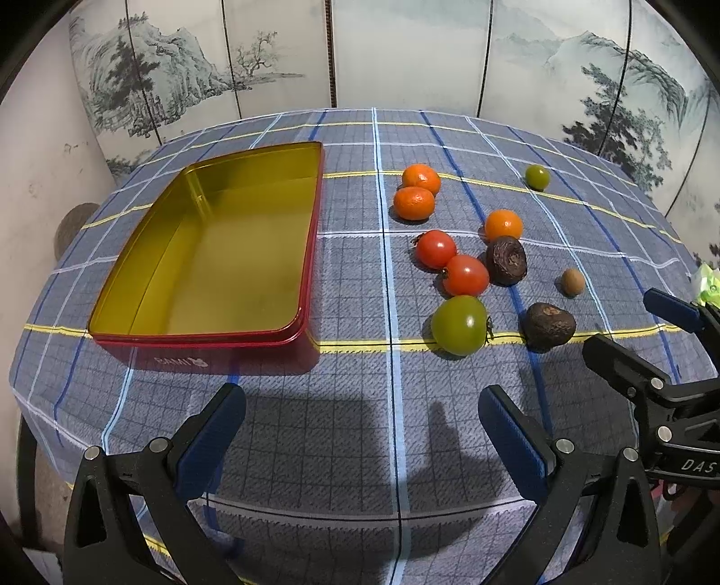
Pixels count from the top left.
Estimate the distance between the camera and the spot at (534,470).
5.7 centimetres
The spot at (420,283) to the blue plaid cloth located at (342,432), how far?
12.1 centimetres
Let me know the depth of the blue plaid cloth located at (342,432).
14.5 centimetres
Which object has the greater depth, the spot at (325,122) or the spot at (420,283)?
the spot at (325,122)
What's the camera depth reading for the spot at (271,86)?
76.2 centimetres
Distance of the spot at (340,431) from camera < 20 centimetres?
yes
